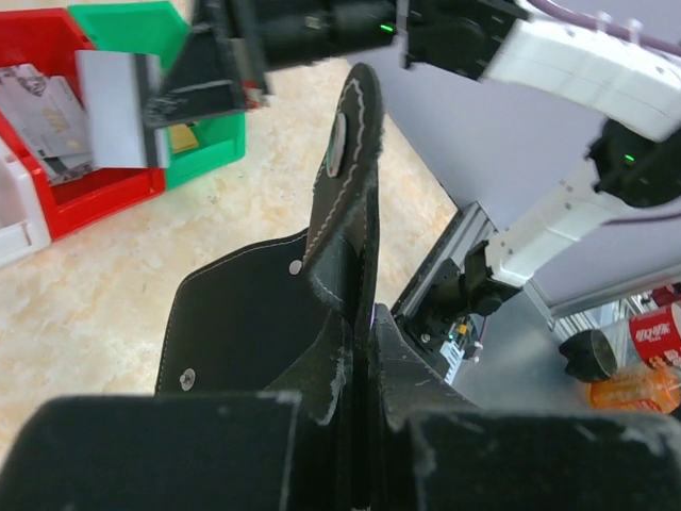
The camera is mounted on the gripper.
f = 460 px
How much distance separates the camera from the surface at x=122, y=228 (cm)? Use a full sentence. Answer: The camera sees the surface at x=122, y=228 at a depth of 47.0cm.
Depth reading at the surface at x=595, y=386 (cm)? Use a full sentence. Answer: The image puts the surface at x=595, y=386 at a depth of 91.6cm.
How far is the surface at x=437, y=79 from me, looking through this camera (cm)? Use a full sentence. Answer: The surface at x=437, y=79 has a depth from the camera of 85.7cm.
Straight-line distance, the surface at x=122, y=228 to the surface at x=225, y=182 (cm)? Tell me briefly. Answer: Straight-line distance, the surface at x=122, y=228 to the surface at x=225, y=182: 14.2cm.
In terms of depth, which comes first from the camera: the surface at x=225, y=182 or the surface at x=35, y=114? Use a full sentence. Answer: Between the surface at x=35, y=114 and the surface at x=225, y=182, the nearer to the camera turns out to be the surface at x=35, y=114.
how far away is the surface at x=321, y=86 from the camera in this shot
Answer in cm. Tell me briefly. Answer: The depth of the surface at x=321, y=86 is 77.7cm.
